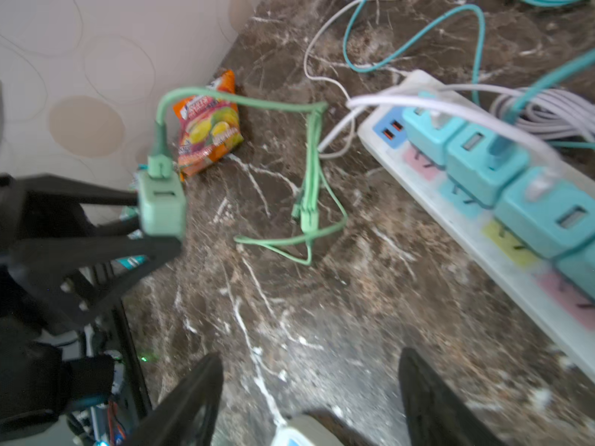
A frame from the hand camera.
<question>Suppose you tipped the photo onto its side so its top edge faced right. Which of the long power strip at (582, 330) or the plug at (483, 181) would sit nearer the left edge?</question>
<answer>the long power strip</answer>
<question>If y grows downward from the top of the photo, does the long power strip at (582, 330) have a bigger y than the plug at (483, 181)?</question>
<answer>yes</answer>
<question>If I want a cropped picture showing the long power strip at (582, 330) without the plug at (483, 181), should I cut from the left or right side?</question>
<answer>left</answer>
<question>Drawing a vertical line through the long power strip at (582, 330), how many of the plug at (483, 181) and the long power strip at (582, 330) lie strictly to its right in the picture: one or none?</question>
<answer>none</answer>
